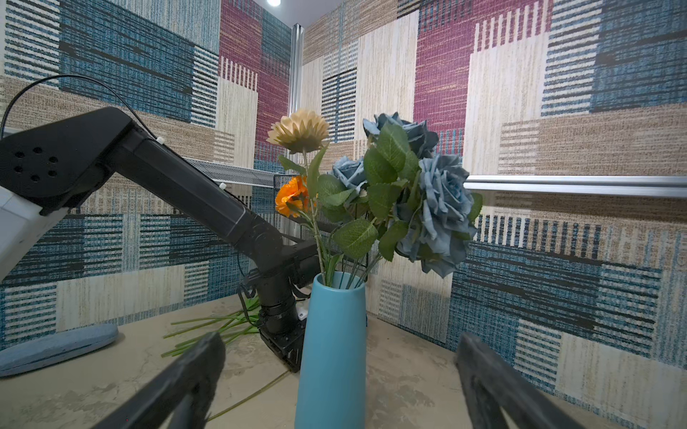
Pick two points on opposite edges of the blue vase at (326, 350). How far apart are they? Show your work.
True size ~ 8.1 cm
Edge pixels: (303, 350), (366, 351)
Apparent size = sqrt((366 - 303)**2 + (351 - 350)**2) = 63 px
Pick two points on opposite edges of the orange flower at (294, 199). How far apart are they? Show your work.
True size ~ 4.9 cm
Edge pixels: (283, 185), (301, 209)
Apparent size = sqrt((301 - 283)**2 + (209 - 185)**2) = 30 px
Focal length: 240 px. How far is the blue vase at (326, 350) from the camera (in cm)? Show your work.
Depth = focal length * true size / apparent size = 240 * 8.1 / 63 = 30.9 cm
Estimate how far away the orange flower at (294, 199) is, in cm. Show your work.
Depth = focal length * true size / apparent size = 240 * 4.9 / 30 = 39.2 cm
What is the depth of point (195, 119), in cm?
72.7
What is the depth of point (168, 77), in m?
0.666
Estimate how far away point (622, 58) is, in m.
0.419
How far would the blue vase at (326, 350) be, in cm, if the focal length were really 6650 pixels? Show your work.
Depth = focal length * true size / apparent size = 6650 * 8.1 / 63 = 855.0 cm
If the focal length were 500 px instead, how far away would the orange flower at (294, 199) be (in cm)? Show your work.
Depth = focal length * true size / apparent size = 500 * 4.9 / 30 = 81.7 cm
